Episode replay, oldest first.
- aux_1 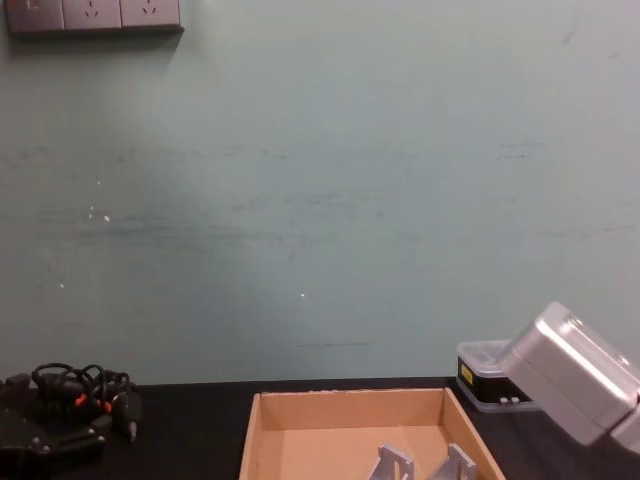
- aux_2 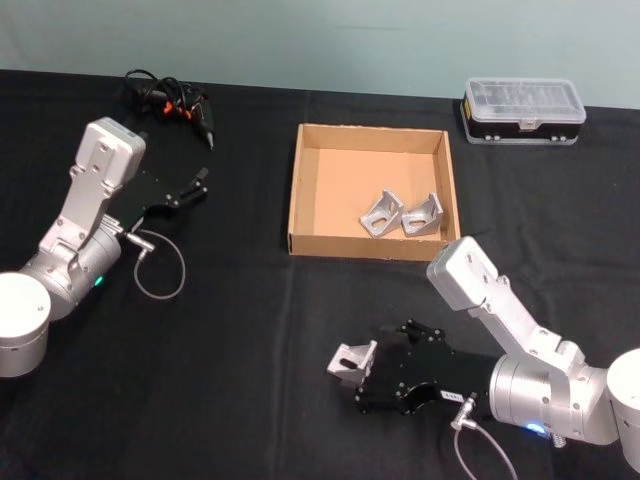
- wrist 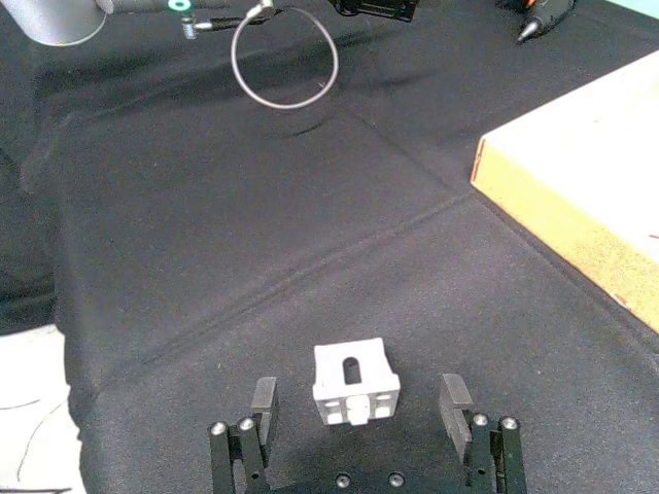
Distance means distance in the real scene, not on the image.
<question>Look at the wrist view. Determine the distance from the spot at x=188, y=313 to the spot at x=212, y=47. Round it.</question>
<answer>Roughly 33 centimetres in a straight line.</answer>
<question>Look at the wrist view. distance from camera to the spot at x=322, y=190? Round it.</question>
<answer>Somewhere near 29 centimetres.</answer>
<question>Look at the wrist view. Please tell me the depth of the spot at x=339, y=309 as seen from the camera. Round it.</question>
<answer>Around 23 centimetres.</answer>
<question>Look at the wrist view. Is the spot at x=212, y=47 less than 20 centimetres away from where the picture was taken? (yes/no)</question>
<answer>no</answer>
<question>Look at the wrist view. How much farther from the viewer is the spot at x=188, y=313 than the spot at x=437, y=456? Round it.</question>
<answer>Depth difference is 6 centimetres.</answer>
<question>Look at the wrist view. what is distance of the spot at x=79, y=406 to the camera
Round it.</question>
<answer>About 21 centimetres.</answer>
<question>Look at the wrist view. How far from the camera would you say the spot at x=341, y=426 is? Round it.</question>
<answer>It's 19 centimetres away.</answer>
